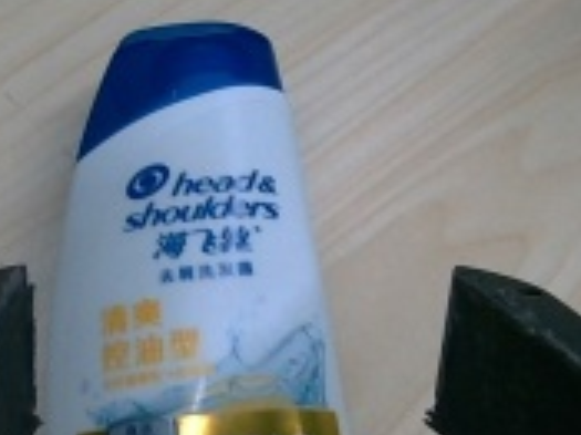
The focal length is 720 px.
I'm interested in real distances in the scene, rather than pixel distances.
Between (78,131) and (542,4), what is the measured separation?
15.7 cm

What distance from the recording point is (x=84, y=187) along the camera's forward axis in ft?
0.515

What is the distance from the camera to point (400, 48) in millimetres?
234

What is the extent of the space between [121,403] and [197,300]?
0.081 ft

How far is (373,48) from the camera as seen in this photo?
23.2cm

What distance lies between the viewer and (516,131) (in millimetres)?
226

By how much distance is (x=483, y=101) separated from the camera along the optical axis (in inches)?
9.01

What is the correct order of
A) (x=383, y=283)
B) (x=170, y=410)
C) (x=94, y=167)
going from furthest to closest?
1. (x=383, y=283)
2. (x=94, y=167)
3. (x=170, y=410)

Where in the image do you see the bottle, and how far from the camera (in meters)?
(204,370), 0.134 meters

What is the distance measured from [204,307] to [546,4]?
173 mm

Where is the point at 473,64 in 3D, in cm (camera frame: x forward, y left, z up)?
(23.6, -5.4, 4.6)

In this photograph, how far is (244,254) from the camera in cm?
14.7

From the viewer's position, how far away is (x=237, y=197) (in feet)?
0.503

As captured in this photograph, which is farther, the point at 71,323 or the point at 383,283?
the point at 383,283

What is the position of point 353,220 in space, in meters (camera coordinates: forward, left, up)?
(0.200, -0.016, -0.001)

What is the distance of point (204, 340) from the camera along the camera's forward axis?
137 mm

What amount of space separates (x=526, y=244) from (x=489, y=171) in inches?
0.94

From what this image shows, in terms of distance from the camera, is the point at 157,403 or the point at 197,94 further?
the point at 197,94
